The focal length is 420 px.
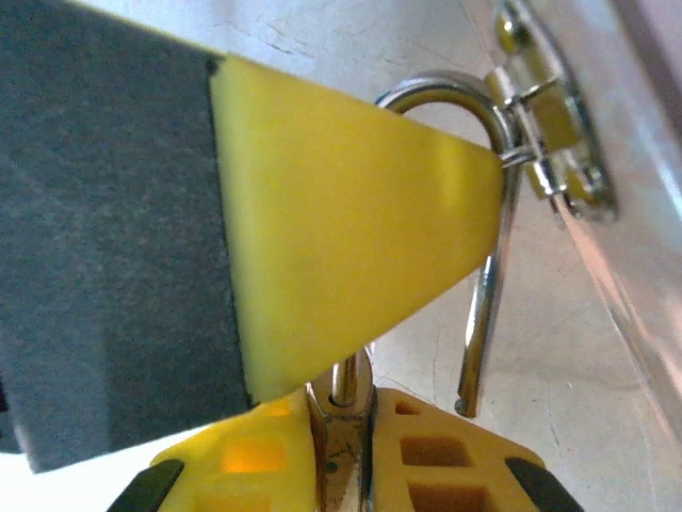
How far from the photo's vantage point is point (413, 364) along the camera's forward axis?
123mm

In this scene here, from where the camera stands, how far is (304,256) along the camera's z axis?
4.4cm

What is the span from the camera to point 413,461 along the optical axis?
0.071m

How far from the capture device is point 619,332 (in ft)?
0.337

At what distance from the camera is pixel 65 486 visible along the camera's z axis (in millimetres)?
193

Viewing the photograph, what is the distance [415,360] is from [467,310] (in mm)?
22

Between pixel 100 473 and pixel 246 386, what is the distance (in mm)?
183

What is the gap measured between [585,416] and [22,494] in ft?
0.827

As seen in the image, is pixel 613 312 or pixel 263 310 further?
pixel 613 312

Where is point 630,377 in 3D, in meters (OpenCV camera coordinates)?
(0.073, 0.030, 0.103)

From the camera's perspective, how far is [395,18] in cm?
11.6

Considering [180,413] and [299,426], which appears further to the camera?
[299,426]

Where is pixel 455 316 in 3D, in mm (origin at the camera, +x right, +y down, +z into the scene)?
(34, 16, 117)

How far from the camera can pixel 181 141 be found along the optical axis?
0.122 ft

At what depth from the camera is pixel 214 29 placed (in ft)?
0.457

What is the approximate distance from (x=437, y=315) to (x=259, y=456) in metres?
0.066

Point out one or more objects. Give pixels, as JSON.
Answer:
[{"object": "padlock", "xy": [484, 267]}]

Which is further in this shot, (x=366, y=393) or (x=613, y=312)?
(x=613, y=312)
